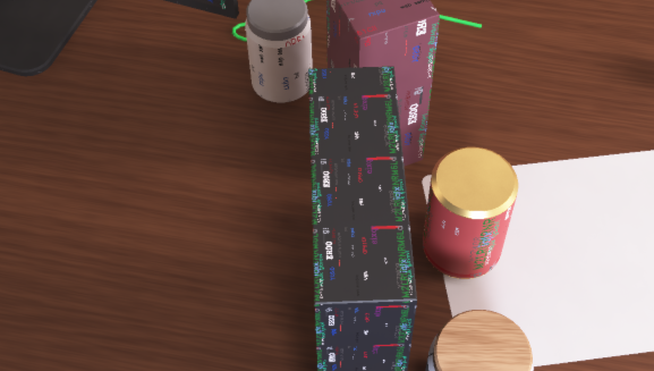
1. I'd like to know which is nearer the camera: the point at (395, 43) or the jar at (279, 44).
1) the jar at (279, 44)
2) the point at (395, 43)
2
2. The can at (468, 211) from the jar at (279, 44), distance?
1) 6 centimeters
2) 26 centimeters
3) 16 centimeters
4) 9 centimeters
2
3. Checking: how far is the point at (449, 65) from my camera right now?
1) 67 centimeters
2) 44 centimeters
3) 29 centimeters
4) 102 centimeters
4
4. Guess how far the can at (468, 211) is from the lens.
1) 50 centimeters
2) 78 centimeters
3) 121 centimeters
2
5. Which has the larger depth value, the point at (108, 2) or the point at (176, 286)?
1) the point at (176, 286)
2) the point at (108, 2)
2
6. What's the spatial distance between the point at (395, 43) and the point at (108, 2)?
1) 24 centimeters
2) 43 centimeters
2
